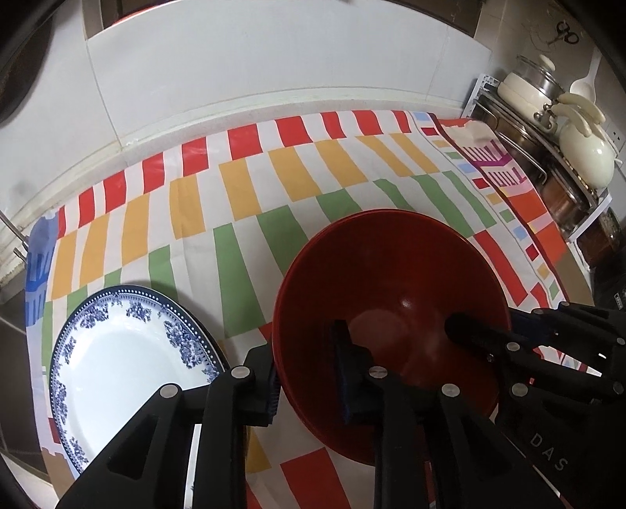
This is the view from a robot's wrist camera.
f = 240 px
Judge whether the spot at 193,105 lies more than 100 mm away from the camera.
yep
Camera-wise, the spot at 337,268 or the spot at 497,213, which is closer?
the spot at 337,268
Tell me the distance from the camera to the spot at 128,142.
247 mm
